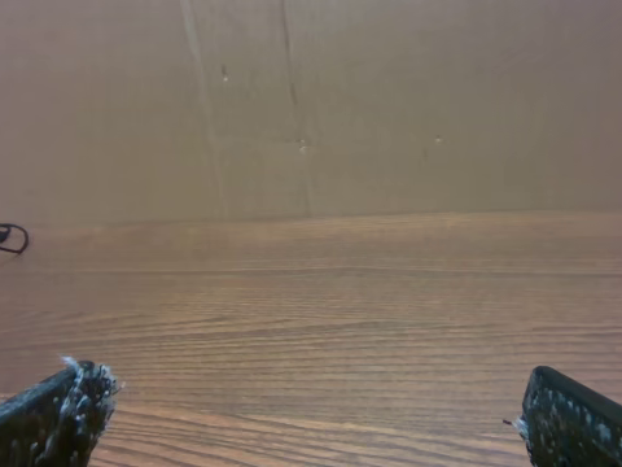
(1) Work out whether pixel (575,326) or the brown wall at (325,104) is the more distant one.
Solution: brown wall at (325,104)
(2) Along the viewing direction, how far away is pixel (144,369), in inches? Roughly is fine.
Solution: 16
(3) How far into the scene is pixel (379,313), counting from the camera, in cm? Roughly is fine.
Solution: 42
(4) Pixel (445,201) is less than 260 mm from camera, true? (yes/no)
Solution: no
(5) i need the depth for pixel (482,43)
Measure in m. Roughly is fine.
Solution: 0.51
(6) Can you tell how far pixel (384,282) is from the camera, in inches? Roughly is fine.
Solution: 19
